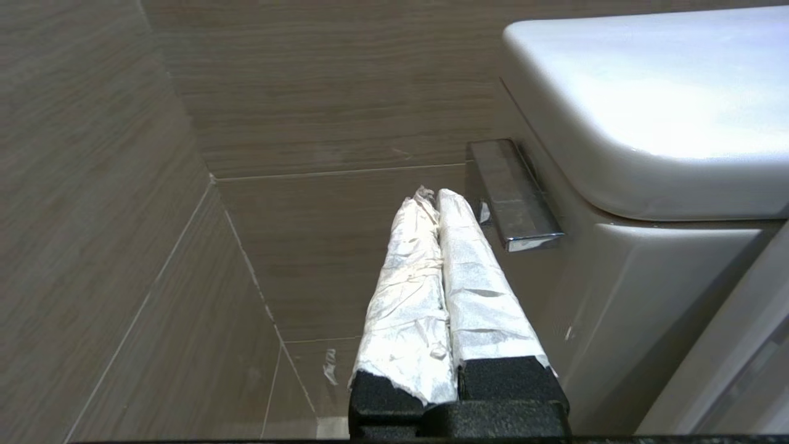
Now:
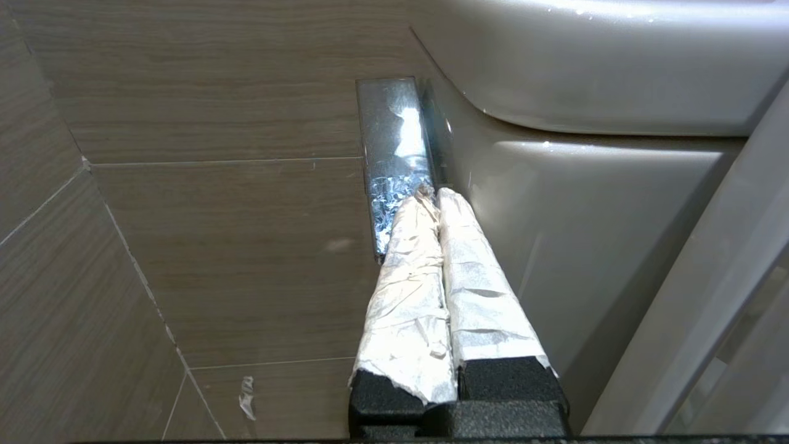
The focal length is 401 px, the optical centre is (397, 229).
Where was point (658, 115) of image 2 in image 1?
[712, 210]
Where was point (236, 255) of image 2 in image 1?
[328, 249]
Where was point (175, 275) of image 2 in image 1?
[277, 266]
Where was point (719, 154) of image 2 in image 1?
[758, 230]
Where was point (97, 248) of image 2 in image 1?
[223, 247]
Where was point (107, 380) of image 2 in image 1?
[234, 352]
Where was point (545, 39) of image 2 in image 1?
[635, 165]
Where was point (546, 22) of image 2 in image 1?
[636, 154]
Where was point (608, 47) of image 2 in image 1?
[678, 173]
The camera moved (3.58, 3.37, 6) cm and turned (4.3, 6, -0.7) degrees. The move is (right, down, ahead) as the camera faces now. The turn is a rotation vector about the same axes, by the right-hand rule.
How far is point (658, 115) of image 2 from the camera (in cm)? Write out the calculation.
Same point in image 1: (712, 210)
Lens distortion: small
With the camera's turn undone = (712, 210) rotated by (-4.3, -6, 0.7) degrees = (649, 244)
Shift in y = 244 - 115 = 129 px
Pixels from centre = 244 - 229 = 15 px
Depth = (focal length * move down - pixels from centre * move ahead) / shift = (401 * 3.37 - 15 * 6) / 129 = (1351.37 - 90) / 129 = 1261.37 / 129 = 9.8 cm
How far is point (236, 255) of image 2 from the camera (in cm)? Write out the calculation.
Same point in image 1: (328, 249)
Lens distortion: small
With the camera's turn undone = (328, 249) rotated by (-4.3, -6, 0.7) degrees = (283, 279)
Shift in x = 283 - 236 = 47 px
Pixels from centre = 283 - 397 = -114 px
Depth = (focal length * move right - pixels from centre * move ahead) / shift = (401 * 3.58 - (-114) * 6) / 47 = (1435.58 - (-684)) / 47 = 2119.58 / 47 = 45.1 cm
